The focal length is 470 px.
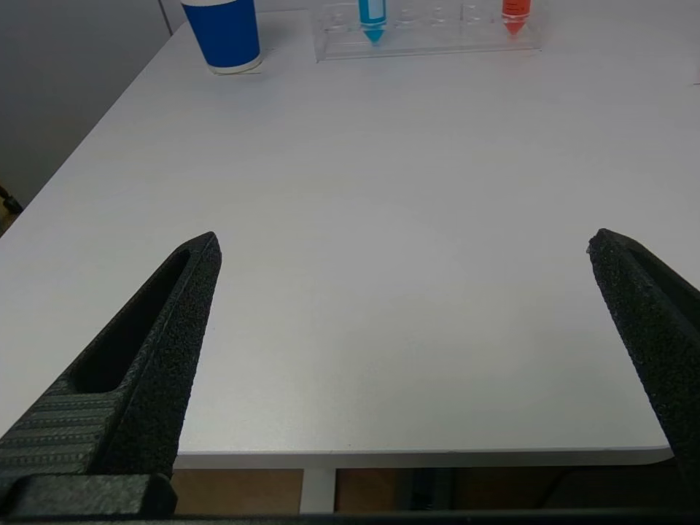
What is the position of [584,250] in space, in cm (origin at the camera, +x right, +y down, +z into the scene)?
(14.8, -0.8, 28.9)

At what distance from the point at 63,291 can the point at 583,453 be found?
317 mm

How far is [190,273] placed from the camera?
10.5 cm

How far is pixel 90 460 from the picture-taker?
0.219 feet

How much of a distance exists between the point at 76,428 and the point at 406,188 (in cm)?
30.1

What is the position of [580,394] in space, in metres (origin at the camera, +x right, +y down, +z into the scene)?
(0.113, 0.064, 0.223)

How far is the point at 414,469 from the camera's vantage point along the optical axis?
9.46 inches

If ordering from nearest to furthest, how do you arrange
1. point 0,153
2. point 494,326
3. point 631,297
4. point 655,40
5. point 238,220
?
point 631,297, point 494,326, point 238,220, point 655,40, point 0,153

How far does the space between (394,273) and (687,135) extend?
0.276m

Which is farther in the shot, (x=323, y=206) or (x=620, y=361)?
(x=323, y=206)

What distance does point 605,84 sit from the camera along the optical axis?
425 mm

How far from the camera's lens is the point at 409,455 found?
8.50 inches

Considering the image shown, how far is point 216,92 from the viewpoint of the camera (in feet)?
1.599

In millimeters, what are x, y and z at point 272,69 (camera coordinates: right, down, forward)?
(-83, -209, 512)

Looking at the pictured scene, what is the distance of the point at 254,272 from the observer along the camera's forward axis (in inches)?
12.05

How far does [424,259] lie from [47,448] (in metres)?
0.247

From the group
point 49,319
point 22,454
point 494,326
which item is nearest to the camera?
point 22,454

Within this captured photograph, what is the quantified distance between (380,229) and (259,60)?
31.0 centimetres

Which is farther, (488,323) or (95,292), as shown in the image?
(95,292)

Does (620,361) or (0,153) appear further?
(0,153)

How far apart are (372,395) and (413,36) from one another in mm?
427

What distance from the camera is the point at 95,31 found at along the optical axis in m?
0.704

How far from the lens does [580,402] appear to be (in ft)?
0.723
